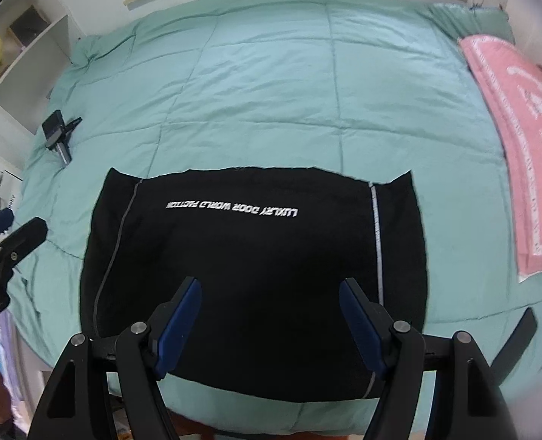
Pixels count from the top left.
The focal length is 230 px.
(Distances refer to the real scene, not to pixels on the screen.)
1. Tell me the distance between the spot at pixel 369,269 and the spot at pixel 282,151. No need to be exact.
24 cm
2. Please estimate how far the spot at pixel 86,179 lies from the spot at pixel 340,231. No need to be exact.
58 cm
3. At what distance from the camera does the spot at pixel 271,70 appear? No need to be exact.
45 cm
